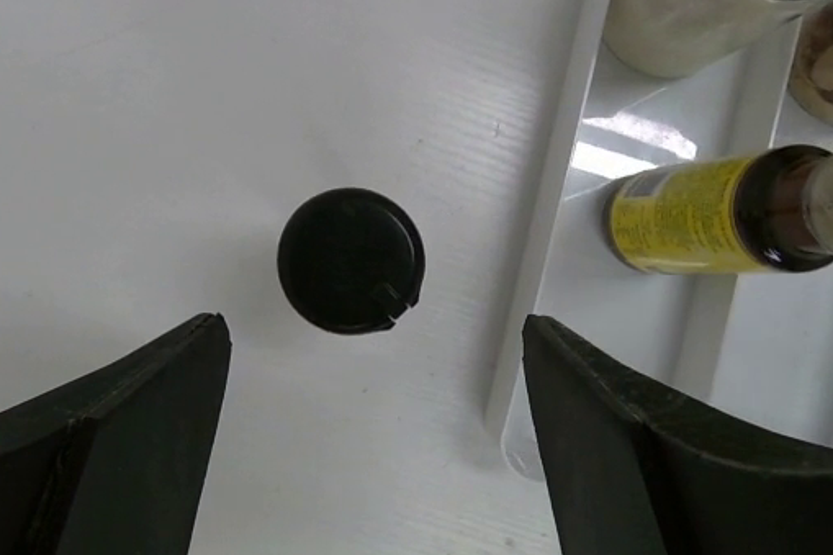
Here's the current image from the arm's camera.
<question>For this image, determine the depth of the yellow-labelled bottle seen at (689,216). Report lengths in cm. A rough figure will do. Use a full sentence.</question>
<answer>The camera sees the yellow-labelled bottle seen at (689,216) at a depth of 21 centimeters.</answer>
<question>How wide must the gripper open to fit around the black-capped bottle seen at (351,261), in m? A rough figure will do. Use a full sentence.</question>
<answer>The black-capped bottle seen at (351,261) has a width of 0.04 meters.</answer>
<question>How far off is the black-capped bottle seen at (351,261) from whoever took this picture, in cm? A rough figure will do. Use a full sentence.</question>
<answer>In this image, the depth of the black-capped bottle seen at (351,261) is roughly 18 centimeters.</answer>
